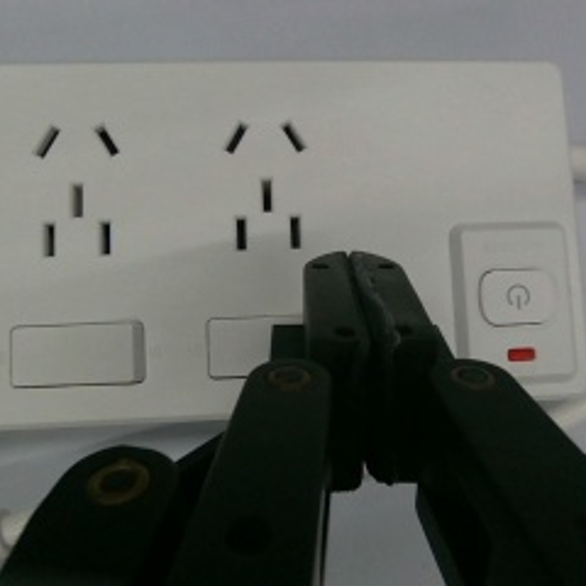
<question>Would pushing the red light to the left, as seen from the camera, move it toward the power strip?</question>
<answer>yes</answer>
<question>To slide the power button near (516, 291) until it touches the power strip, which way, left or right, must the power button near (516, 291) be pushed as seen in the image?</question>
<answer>left</answer>
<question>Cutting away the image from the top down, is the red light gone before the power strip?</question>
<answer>no</answer>
